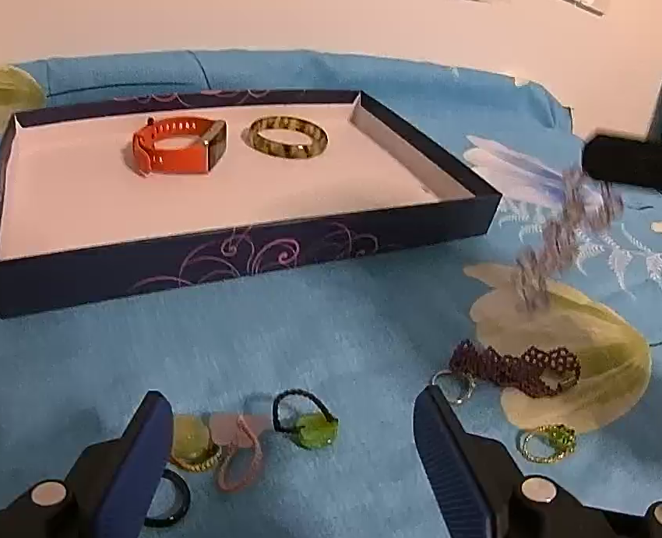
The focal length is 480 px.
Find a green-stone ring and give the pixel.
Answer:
(550, 444)

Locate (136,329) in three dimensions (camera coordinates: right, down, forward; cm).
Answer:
(-8.3, 2.6, 19.3)

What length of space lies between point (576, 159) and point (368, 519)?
0.503 meters

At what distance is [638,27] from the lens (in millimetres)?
668

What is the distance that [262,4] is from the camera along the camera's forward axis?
0.411m

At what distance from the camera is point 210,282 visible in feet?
0.743

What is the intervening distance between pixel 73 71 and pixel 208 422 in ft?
1.134

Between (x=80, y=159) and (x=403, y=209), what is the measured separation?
218mm

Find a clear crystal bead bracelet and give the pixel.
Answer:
(561, 232)

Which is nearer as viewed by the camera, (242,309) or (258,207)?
(242,309)

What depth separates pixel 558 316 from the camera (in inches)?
10.17

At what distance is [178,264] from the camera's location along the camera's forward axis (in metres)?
0.210

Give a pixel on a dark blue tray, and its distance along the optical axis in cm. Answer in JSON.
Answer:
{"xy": [258, 259], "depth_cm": 23.2}

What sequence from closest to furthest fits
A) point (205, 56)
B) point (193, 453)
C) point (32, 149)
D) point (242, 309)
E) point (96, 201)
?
point (193, 453) < point (242, 309) < point (96, 201) < point (32, 149) < point (205, 56)

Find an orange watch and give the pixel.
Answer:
(176, 148)

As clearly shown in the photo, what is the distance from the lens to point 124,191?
0.273 metres

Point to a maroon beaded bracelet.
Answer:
(519, 368)

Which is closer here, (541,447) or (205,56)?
(541,447)

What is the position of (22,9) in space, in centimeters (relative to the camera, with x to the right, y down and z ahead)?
(-26.1, -22.7, 30.5)

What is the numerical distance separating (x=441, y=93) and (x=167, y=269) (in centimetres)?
44.4

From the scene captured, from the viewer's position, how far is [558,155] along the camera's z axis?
49.9cm

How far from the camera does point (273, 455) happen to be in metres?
0.162

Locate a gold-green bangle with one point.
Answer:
(289,138)
